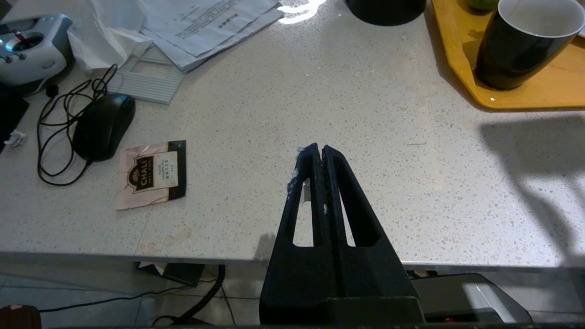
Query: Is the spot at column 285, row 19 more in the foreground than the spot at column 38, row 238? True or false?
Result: false
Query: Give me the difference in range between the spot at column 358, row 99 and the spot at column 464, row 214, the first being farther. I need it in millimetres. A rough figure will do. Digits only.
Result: 91
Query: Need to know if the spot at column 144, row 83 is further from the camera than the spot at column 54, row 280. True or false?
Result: false
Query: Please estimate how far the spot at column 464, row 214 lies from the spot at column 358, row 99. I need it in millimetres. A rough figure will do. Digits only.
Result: 204
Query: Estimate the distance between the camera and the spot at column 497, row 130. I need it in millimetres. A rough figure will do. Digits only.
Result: 381
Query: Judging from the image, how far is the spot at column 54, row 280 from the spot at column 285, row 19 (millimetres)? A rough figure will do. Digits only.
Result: 799
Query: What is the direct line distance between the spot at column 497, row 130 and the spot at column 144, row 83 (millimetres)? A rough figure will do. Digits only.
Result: 528
